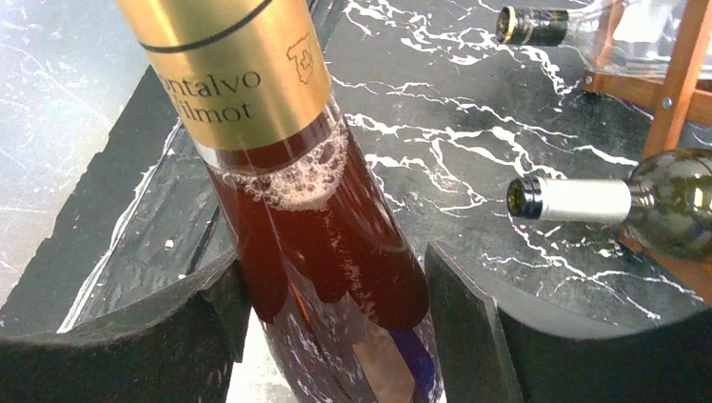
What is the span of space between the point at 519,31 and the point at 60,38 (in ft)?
1.40

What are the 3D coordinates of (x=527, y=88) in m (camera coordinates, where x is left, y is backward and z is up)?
(-0.168, -0.403, 0.111)

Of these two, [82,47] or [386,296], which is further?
[82,47]

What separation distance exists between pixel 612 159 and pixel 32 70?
21.56 inches

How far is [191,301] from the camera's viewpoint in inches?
3.52

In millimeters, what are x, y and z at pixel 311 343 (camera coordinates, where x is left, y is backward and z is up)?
(12, -116, -40)

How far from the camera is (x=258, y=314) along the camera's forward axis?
10.5cm

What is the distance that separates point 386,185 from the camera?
1.170 ft

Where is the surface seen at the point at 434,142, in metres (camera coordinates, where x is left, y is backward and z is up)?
(-0.071, -0.375, 0.053)

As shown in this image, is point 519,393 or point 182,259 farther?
point 182,259

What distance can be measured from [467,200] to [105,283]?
0.30 meters

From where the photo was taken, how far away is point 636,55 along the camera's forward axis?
1.055 ft

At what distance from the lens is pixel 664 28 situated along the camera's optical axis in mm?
311

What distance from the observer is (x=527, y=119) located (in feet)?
1.28

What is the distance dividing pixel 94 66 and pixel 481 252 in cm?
39.4

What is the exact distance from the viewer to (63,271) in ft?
1.02

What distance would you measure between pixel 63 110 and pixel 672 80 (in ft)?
1.63

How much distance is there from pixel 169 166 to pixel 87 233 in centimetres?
8.3

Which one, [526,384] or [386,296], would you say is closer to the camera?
[526,384]

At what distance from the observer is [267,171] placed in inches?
3.54

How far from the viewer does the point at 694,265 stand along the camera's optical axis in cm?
28.0

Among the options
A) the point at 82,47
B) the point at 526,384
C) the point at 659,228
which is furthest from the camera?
the point at 82,47

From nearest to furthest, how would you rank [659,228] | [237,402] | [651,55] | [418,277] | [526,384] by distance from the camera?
[526,384] < [237,402] < [418,277] < [659,228] < [651,55]
